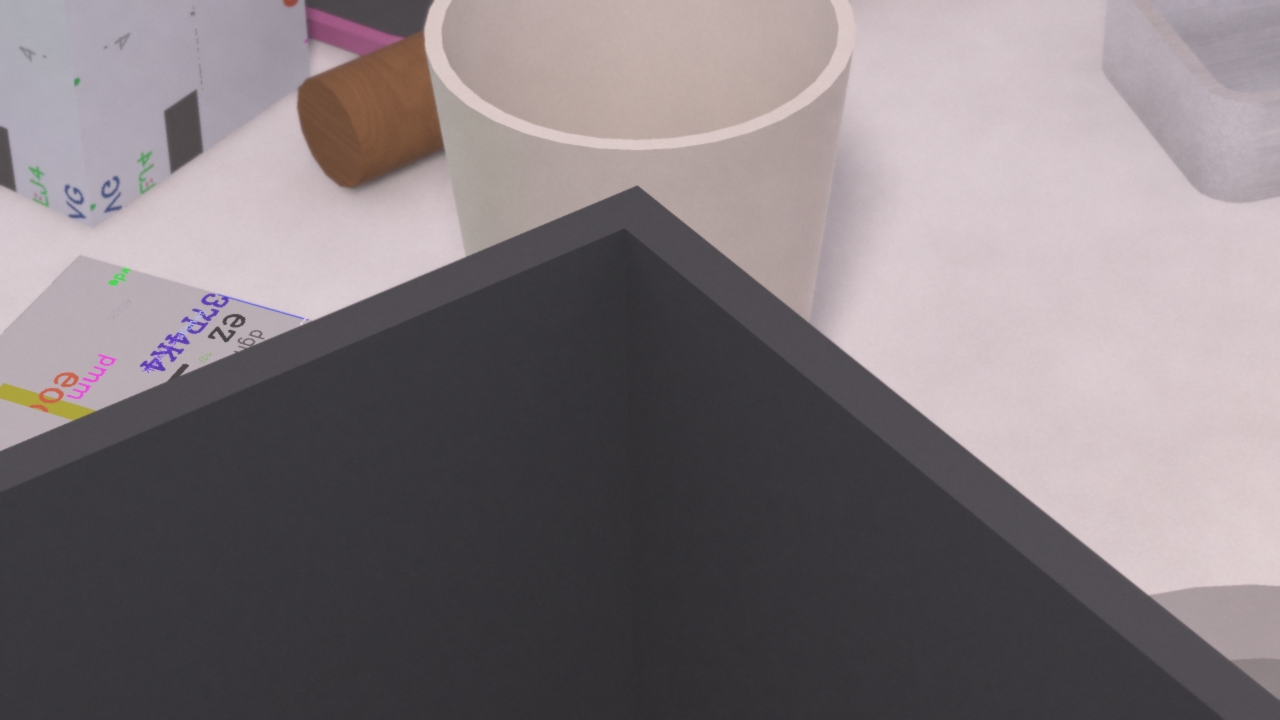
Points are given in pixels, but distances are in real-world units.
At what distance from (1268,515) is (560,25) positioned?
162 millimetres

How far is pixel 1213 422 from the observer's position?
70.9cm

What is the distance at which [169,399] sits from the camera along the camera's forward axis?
44.5cm

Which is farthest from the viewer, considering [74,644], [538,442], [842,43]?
[842,43]

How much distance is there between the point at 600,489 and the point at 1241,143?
30.0 cm

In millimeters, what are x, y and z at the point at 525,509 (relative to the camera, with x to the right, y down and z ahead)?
(-15, 20, 488)

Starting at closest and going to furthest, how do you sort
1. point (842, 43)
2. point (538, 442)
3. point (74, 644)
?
1. point (74, 644)
2. point (538, 442)
3. point (842, 43)

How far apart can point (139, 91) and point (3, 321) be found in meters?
0.058

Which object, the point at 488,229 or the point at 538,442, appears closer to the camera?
the point at 538,442

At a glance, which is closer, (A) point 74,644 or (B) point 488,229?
(A) point 74,644

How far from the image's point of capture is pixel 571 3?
2.203 ft

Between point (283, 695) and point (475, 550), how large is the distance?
0.105 ft

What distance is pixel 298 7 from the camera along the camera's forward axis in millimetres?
795

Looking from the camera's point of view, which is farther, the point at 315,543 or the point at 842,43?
the point at 842,43

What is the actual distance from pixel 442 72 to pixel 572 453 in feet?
0.509

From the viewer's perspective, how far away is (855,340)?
73.1 centimetres

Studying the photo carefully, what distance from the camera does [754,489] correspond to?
469mm

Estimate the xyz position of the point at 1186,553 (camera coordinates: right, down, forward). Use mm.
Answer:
(102, 36, 679)

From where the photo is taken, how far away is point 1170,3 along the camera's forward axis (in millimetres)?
808

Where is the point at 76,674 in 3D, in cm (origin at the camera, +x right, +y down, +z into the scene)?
(-7.0, 3.9, 45.4)

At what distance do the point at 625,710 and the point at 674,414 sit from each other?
0.062m

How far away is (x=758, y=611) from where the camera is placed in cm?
48.0

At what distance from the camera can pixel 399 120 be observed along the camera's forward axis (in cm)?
76.3
